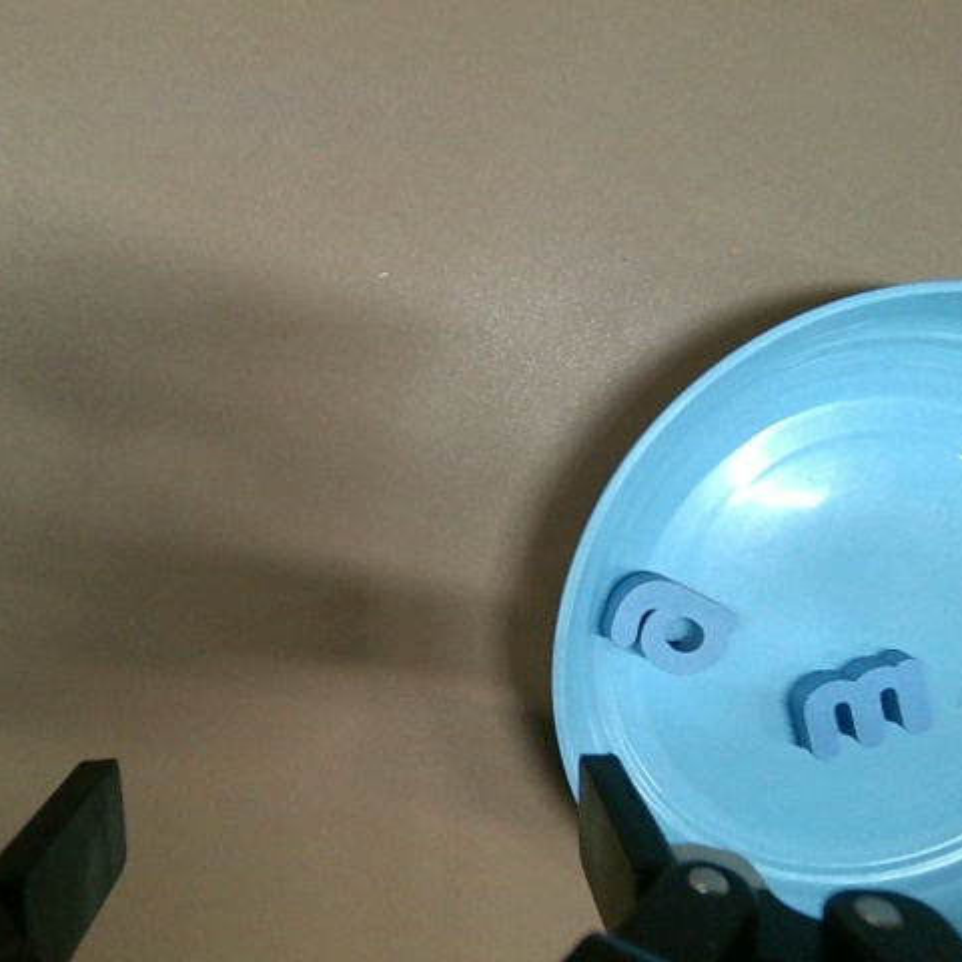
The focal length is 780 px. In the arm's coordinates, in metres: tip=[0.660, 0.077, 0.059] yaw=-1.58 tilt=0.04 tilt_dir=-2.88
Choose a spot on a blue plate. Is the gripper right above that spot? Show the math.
Blue plate: pixel (960, 421)
Spot straight below the gripper: (361, 659)
Offset right in the picture ≈ 0.166 m
Offset up in the picture ≈ 0.067 m
Picture right, in the arm's axes = (cos(yaw), sin(yaw)) = (cos(-1.58), sin(-1.58)) = (-0.009, -1.000)
Picture up, in the arm's axes = (-sin(yaw), cos(yaw)) = (1.000, -0.009)
Move = offset right · picture right + offset up · picture up = 0.166 · (-0.009, -1.000) + 0.067 · (1.000, -0.009) = (0.066, -0.167) m
Goal = tip + move = (0.660, 0.077) + (0.066, -0.167) = (0.726, -0.090) m
Length of the move = √(0.066² + (-0.167)²) = 0.180 m
Lined up (within 0.02 m)? 0.180 ≥ 0.02, so no
